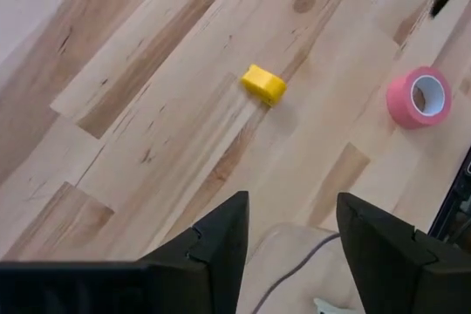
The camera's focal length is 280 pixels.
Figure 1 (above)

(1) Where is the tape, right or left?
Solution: right
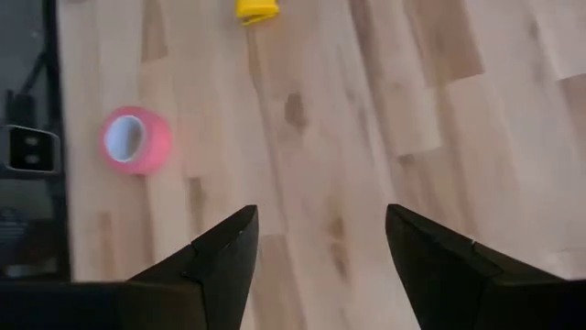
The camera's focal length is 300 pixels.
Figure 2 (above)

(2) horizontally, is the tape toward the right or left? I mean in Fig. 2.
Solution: left
